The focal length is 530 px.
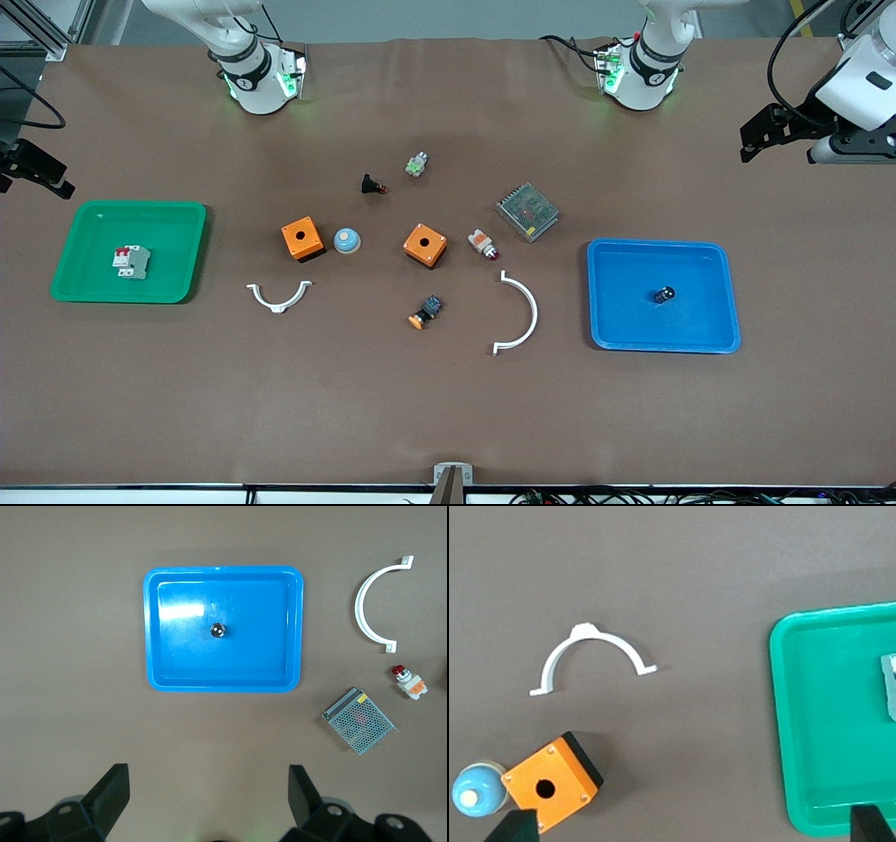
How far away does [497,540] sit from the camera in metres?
0.65

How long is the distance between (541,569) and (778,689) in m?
0.32

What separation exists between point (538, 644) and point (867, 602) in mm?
398

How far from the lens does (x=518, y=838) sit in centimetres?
14.4

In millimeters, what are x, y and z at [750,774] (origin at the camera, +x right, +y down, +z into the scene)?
(95, 120, 645)

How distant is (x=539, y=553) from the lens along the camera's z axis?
643 millimetres

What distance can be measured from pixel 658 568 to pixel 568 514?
126mm

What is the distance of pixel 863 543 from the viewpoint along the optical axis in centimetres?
59.4

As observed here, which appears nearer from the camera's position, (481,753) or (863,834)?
(863,834)

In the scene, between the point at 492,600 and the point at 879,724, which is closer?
the point at 879,724

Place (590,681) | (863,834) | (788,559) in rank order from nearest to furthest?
(863,834), (788,559), (590,681)

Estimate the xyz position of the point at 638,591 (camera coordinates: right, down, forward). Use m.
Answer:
(-0.040, -0.099, 0.634)

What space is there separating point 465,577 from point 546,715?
194 millimetres

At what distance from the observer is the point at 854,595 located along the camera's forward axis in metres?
0.60

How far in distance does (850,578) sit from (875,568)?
33 mm

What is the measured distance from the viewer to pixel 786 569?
1.999 feet

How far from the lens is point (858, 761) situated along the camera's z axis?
626 mm

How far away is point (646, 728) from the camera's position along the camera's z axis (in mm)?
654

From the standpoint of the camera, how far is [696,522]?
2.018 ft

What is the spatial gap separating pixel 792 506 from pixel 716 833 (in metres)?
0.40

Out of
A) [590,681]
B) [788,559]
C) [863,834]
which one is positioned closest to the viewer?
[863,834]

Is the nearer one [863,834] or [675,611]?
[863,834]

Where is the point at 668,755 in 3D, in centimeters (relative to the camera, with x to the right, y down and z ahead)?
(-0.3, 9.7, 65.4)
